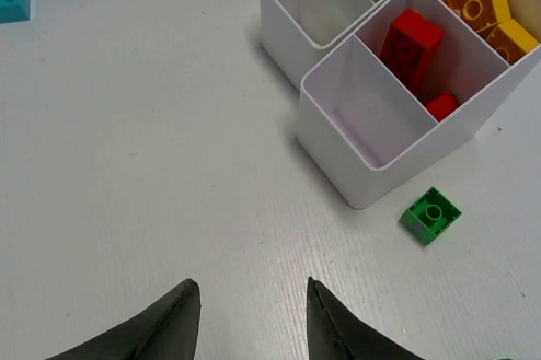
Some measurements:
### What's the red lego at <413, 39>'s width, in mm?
36 millimetres

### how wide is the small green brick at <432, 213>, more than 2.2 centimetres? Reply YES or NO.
YES

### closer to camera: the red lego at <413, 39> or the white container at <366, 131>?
the red lego

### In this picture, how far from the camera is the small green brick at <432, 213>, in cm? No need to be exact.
35 centimetres

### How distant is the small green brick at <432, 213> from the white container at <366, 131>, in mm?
88 millimetres

